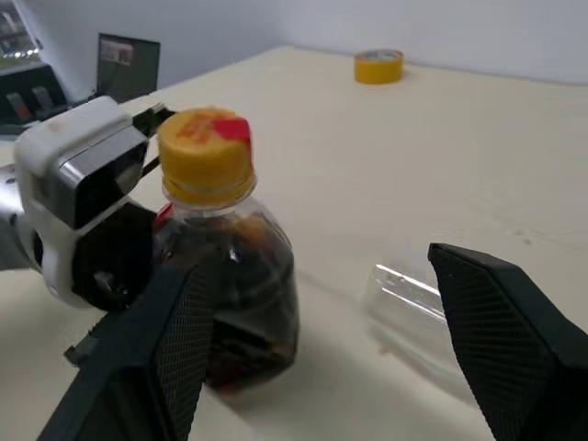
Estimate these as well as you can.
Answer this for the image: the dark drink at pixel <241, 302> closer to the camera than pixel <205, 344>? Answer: no
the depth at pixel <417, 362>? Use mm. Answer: 228mm
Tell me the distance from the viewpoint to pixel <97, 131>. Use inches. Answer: 5.8in
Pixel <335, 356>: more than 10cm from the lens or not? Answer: yes
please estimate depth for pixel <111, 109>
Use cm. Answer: 15.5cm
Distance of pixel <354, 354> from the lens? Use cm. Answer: 23.6cm
